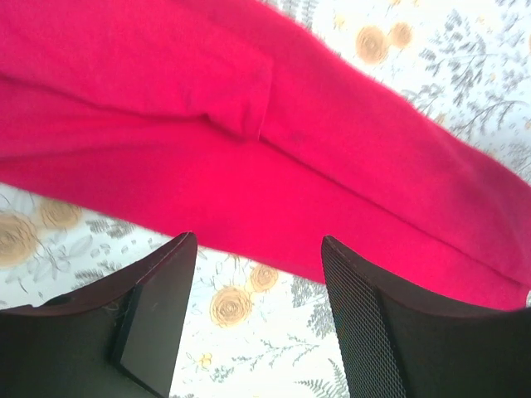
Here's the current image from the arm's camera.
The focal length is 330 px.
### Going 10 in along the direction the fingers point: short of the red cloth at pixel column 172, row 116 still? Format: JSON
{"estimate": false}

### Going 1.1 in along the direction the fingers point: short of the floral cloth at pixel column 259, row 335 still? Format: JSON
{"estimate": false}

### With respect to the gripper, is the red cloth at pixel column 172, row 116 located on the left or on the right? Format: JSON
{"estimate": "left"}

